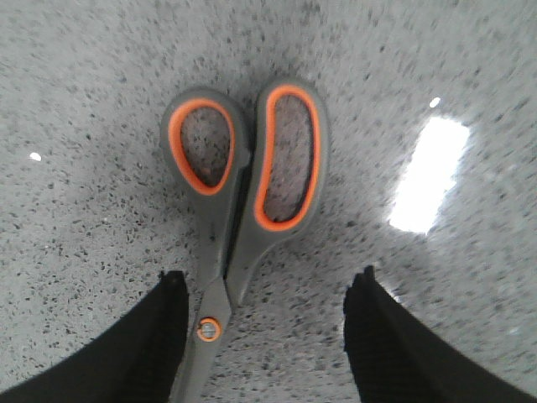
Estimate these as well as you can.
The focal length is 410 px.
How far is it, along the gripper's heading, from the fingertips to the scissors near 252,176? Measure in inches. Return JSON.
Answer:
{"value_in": 3.1}
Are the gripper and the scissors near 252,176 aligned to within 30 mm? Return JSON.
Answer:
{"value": true}
